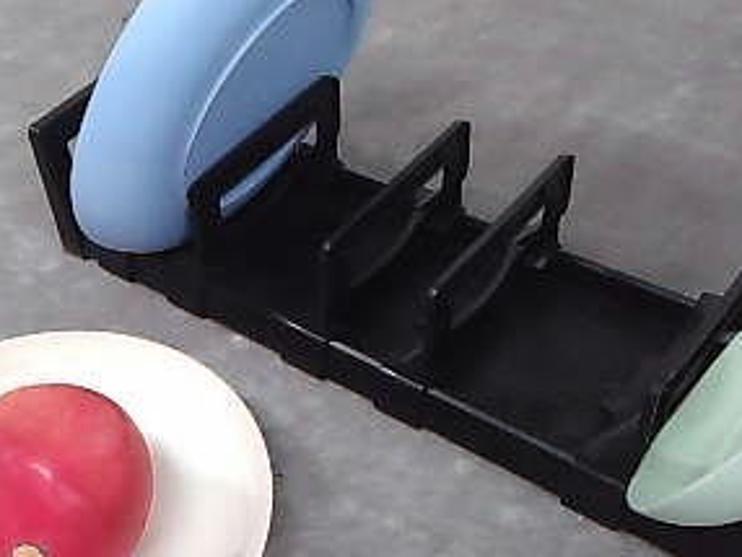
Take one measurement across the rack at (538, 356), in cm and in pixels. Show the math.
True size ≈ 13.0 cm
Opposite edges: (423, 426), (563, 156)
Size in the image = sqrt((563 - 423)^2 + (426 - 156)^2) = 304 px
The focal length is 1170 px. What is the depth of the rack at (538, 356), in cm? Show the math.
Distance from the camera = focal length * true size / size in the image = 1170 * 13.0 / 304 = 50.0 cm
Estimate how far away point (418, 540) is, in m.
0.466
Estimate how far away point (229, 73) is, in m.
0.477
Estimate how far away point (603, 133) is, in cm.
63.2
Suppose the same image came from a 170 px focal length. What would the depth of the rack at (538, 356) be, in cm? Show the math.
Distance from the camera = focal length * true size / size in the image = 170 * 13.0 / 304 = 7.3 cm
